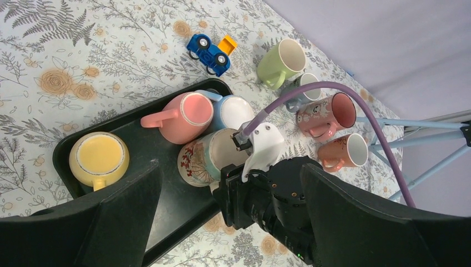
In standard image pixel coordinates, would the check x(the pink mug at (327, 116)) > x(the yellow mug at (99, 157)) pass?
yes
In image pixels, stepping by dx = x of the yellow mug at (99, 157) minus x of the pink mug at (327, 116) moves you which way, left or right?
left
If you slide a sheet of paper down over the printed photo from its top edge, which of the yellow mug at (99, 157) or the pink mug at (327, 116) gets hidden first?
the pink mug
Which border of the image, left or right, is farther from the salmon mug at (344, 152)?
left
